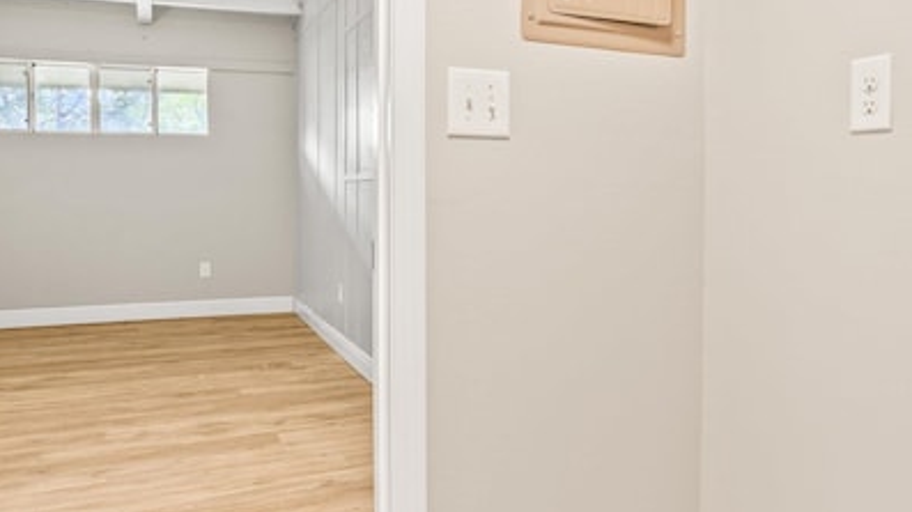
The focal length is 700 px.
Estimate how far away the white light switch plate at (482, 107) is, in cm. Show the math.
Edge pixels: (478, 68), (478, 138)
Actual span ≈ 13.6 cm
Span in the image = 138 - 68 = 70 px
Distance = focal length * actual span / span in the image = 700 * 13.6 / 70 = 136.0 cm
